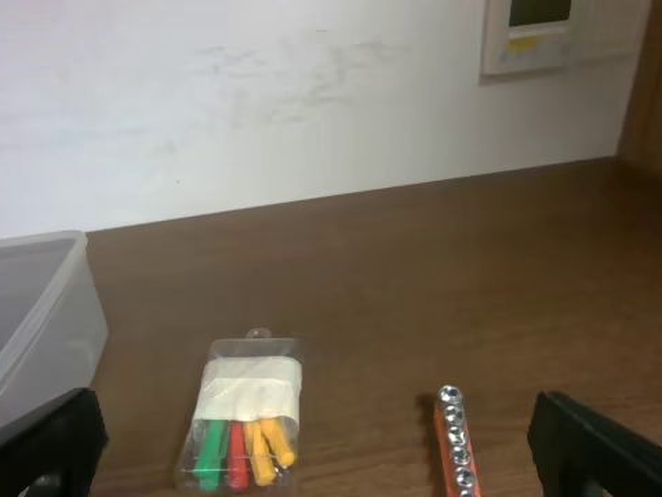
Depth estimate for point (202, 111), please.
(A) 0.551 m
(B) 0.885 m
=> (A) 0.551 m
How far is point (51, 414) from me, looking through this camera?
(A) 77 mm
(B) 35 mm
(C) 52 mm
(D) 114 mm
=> (A) 77 mm
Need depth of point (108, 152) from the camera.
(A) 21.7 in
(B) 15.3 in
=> (A) 21.7 in
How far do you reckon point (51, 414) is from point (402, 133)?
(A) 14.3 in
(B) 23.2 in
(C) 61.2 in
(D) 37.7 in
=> (B) 23.2 in
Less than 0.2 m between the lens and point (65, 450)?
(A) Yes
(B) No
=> (A) Yes
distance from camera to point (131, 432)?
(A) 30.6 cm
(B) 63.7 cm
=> (A) 30.6 cm
